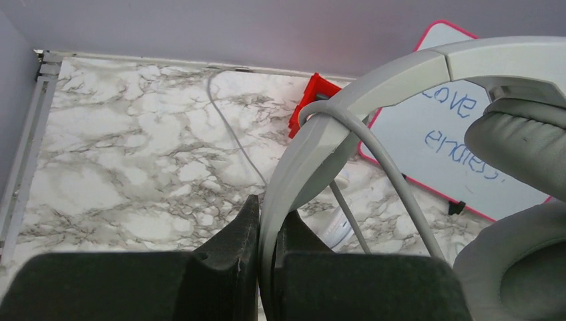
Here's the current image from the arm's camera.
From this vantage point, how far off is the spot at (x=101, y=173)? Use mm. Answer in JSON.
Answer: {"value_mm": 520}
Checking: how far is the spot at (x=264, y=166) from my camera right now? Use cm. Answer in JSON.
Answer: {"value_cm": 60.1}
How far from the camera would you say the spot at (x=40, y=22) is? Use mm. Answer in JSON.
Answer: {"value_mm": 537}
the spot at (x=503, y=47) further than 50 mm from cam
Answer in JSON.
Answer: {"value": true}
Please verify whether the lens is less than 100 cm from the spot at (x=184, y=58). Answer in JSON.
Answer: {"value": true}
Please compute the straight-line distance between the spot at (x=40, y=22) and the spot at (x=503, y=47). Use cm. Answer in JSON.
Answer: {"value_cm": 73.1}
